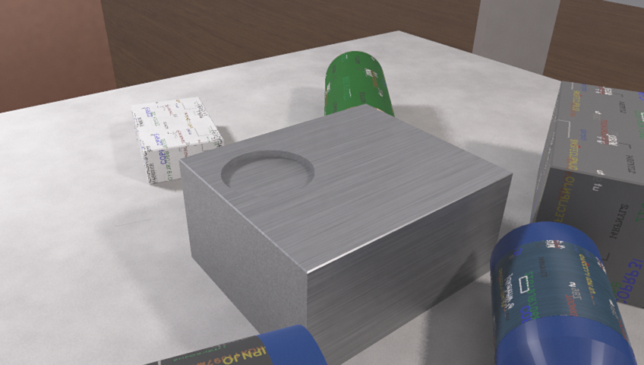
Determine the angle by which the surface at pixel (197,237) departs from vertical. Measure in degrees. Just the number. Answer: 0
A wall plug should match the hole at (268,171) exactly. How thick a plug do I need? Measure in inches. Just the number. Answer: 1.8
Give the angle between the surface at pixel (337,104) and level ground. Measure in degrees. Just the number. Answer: 41
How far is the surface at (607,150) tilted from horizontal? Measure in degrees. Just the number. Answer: 0
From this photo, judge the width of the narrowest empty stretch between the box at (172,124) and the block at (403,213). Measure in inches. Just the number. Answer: 3.0
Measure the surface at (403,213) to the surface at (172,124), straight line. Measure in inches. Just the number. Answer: 8.9
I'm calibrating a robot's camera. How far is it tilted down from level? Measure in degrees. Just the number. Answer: 31
